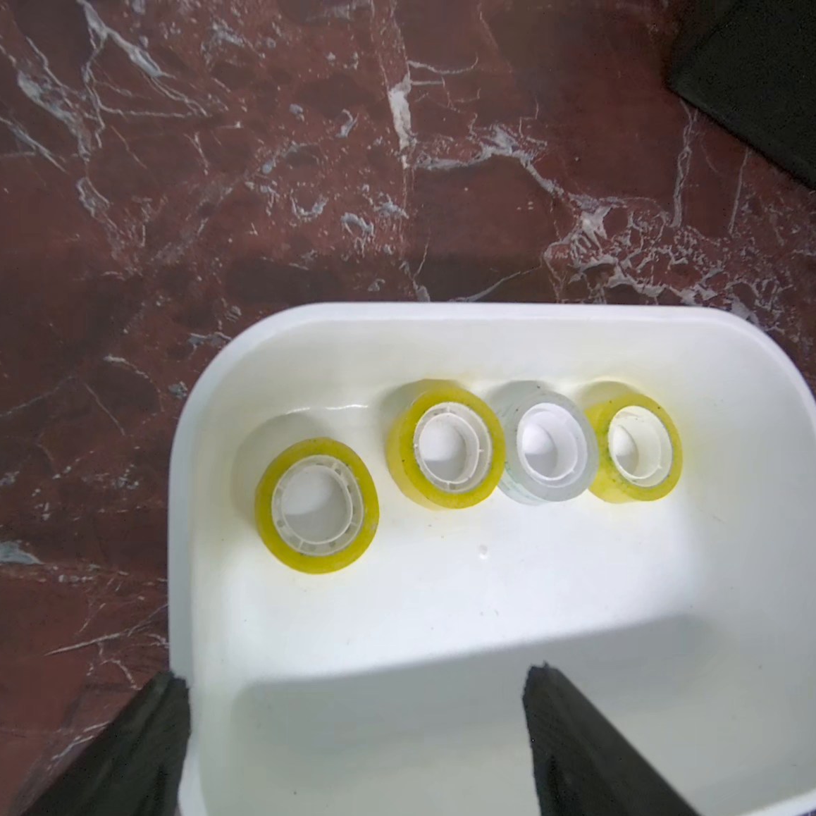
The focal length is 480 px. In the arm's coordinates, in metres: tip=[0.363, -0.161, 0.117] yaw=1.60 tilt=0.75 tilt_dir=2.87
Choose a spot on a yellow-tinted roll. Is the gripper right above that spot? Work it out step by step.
Yellow-tinted roll: pixel (640, 473)
Going straight down, the gripper lands at: (288, 616)
Error right in the image ≈ 0.161 m
Error up in the image ≈ 0.056 m
Image right, in the arm's axes = (cos(yaw), sin(yaw)) = (cos(1.60), sin(1.60)) = (-0.029, 1.000)
Image up, in the arm's axes = (-sin(yaw), cos(yaw)) = (-1.000, -0.029)
Move = error right × image right + error up × image up = 0.161 × (-0.029, 1.000) + 0.056 × (-1.000, -0.029) = (-0.061, 0.159) m
Target = tip + move = (0.363, -0.161) + (-0.061, 0.159) = (0.302, -0.002) m
Distance to move = √((-0.061)² + 0.159²) = 0.170 m
Lined up (within 0.02 m)? 0.170 ≥ 0.02, so no
